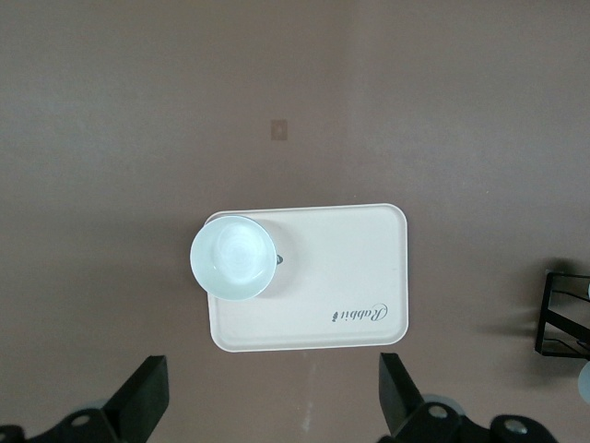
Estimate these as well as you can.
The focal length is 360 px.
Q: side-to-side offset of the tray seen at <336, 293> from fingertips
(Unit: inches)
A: right by 2.7
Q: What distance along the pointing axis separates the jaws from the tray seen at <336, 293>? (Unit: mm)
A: 381
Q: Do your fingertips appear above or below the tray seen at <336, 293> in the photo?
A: below
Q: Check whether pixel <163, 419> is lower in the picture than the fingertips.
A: yes
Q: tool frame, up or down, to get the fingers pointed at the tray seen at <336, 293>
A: down
